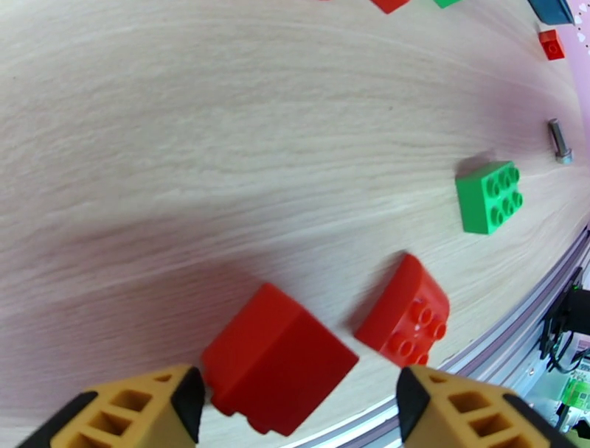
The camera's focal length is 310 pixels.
The range from the camera to point (380, 233) is 5.3 in.
From the camera's viewpoint, the farther of point (96, 368) and point (428, 129) is point (428, 129).
Measured from the camera, the closer of point (399, 66) and point (543, 298) is point (399, 66).
Point (77, 146) lies at roughly 3.2 in from the camera.
As the crow flies, point (543, 298) to point (428, 129) is 10.3 in.
